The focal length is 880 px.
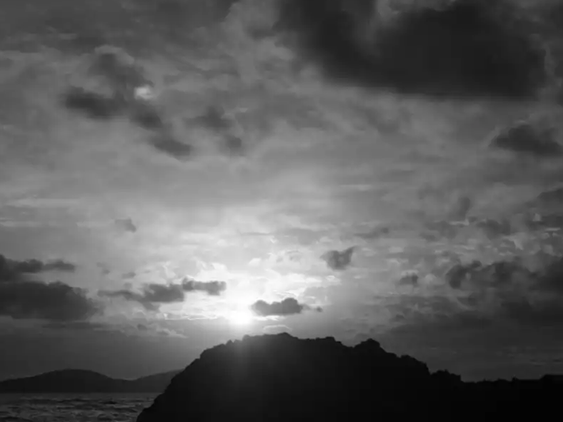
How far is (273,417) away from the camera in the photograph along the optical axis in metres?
38.2

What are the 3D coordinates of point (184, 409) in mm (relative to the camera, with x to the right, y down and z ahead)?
(-4451, 9165, 39827)

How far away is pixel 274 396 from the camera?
38.6m

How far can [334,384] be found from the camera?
39.1 meters

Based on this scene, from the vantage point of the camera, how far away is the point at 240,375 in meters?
39.7

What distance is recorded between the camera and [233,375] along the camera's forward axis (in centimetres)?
3978

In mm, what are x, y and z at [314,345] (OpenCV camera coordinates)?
(1486, 6375, 41236)

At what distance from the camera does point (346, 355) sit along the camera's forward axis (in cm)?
4047

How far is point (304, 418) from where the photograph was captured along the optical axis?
3818cm

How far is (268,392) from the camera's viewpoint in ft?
127

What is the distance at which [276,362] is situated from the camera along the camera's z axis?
40220mm
